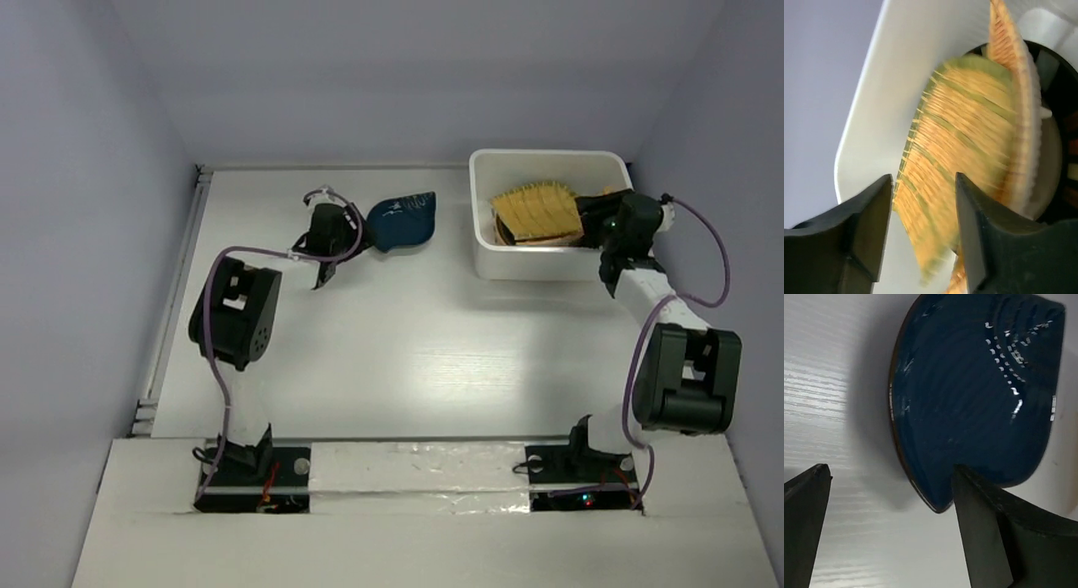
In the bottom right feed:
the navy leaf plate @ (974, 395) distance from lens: 21.9 centimetres
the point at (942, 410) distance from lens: 19.9 centimetres
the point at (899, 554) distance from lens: 20.1 centimetres
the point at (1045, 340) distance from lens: 25.3 centimetres
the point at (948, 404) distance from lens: 20.3 centimetres
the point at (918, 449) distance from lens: 18.3 centimetres
